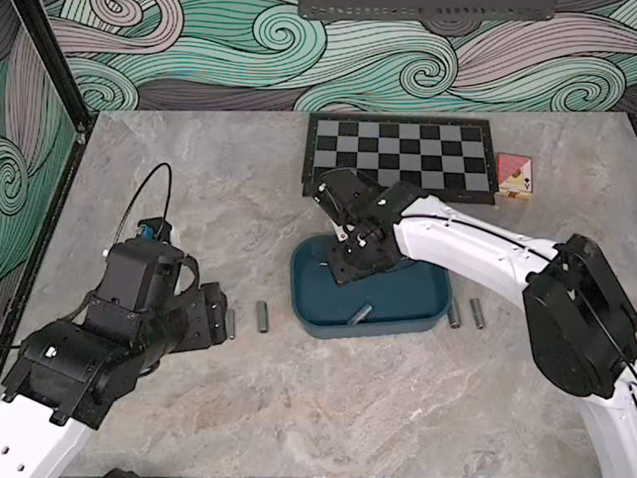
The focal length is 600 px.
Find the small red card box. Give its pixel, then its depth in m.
(514, 172), 1.119 m
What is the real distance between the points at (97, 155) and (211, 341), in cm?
66.0
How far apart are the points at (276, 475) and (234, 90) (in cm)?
73.3
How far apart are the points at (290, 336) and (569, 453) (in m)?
0.426
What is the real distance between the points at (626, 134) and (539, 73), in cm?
22.1
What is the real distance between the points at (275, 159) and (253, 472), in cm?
56.4
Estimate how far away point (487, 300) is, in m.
0.970
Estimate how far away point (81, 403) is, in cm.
46.2
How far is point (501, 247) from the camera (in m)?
0.592
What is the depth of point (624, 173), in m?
1.147
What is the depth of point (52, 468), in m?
0.451
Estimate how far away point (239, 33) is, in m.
1.124
